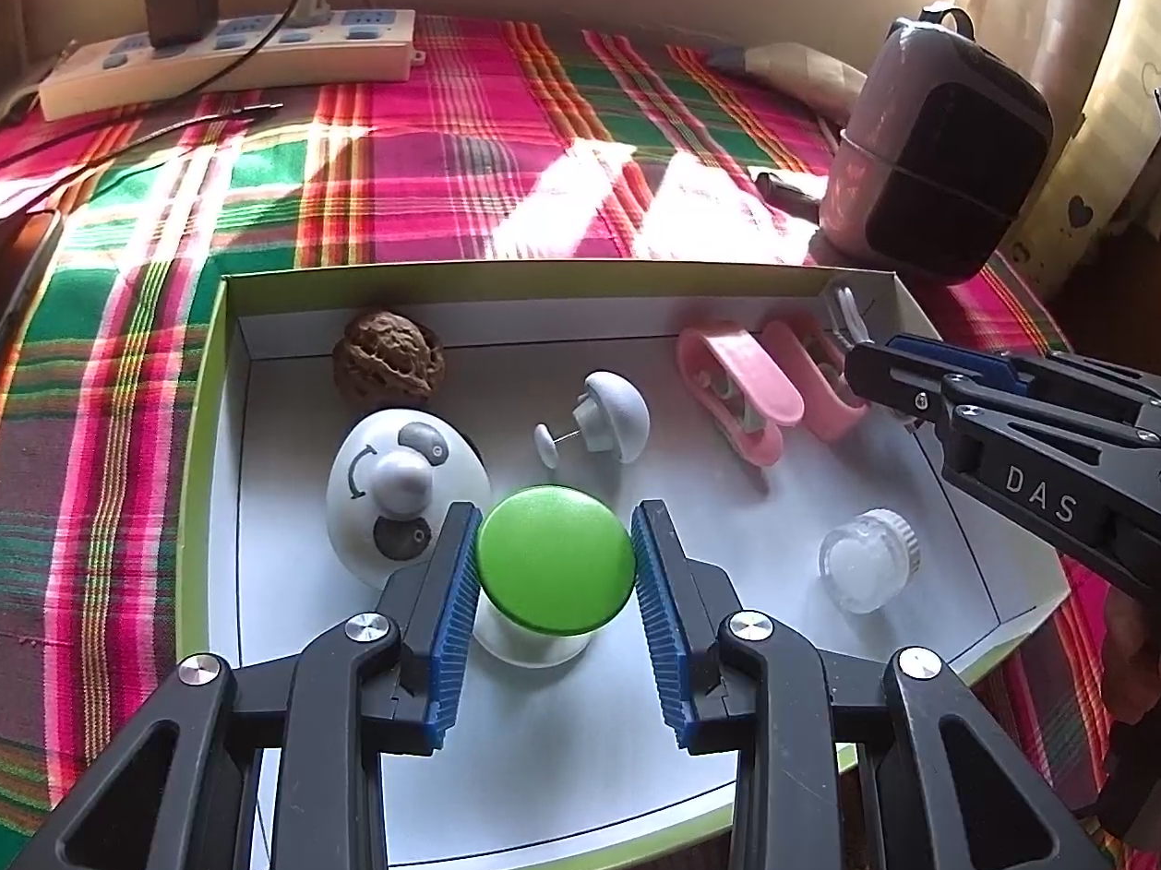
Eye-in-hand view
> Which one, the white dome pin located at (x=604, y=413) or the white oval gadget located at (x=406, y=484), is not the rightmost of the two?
the white oval gadget
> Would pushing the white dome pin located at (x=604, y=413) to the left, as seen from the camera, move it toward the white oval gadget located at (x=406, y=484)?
yes
